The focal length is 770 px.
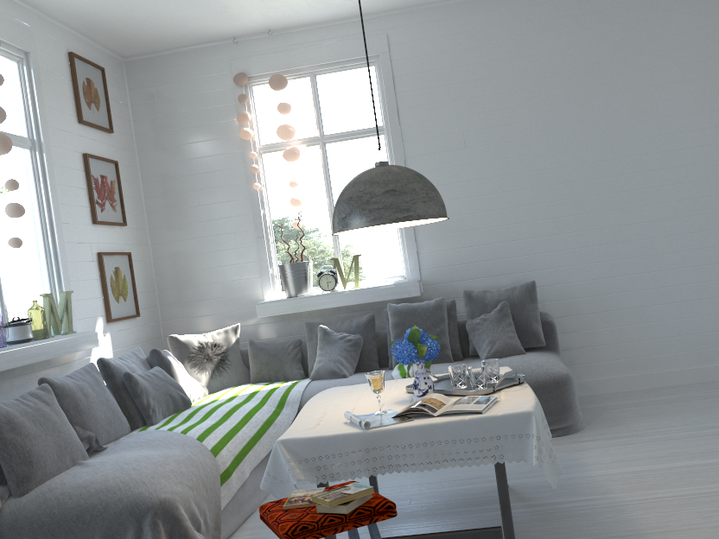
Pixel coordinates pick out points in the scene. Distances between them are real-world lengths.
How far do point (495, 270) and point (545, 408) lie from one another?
1723 millimetres

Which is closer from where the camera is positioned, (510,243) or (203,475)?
(203,475)

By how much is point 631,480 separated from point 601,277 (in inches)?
110

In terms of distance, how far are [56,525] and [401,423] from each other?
5.79ft

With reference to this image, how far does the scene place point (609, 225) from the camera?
6736 millimetres

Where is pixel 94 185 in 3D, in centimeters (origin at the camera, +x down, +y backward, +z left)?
(-69, -641, 218)

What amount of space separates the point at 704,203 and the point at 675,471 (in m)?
3.12

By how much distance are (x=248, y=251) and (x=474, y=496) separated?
3.61 metres

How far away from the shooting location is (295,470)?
10.5 feet

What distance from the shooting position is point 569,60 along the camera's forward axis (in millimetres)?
6757

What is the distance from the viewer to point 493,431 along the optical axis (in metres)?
3.17

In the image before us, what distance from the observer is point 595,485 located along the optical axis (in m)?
4.29

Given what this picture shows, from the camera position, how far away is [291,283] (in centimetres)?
692

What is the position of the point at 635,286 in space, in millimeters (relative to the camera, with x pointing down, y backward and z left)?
(150, -6717, -2453)

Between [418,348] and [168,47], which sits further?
[168,47]

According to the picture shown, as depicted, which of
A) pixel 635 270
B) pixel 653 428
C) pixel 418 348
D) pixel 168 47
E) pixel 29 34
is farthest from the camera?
pixel 168 47

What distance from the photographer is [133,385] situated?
17.3ft

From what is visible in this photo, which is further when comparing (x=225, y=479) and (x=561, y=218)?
(x=561, y=218)

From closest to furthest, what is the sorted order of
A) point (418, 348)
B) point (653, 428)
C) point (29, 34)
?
1. point (418, 348)
2. point (653, 428)
3. point (29, 34)

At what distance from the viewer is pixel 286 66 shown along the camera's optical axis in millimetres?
7121

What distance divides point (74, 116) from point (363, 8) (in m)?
2.62

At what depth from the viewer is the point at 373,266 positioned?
713cm

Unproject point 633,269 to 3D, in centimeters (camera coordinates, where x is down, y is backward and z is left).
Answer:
(0, -672, -243)
